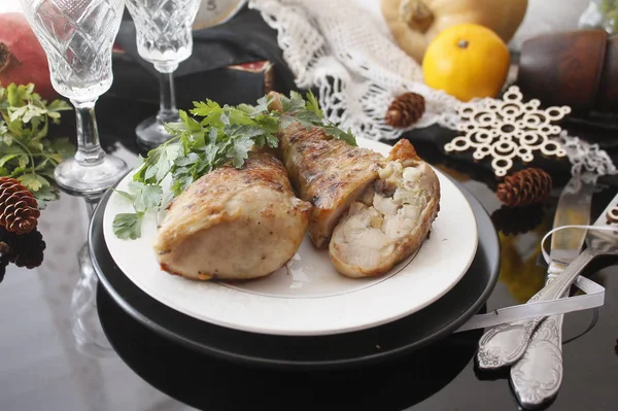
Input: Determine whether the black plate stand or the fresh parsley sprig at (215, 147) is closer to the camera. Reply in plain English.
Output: It looks like the black plate stand is nearer.
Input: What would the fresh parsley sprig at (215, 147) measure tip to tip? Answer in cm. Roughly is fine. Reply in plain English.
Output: 17 cm.
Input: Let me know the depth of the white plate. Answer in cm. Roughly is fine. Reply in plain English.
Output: Somewhere near 68 cm.
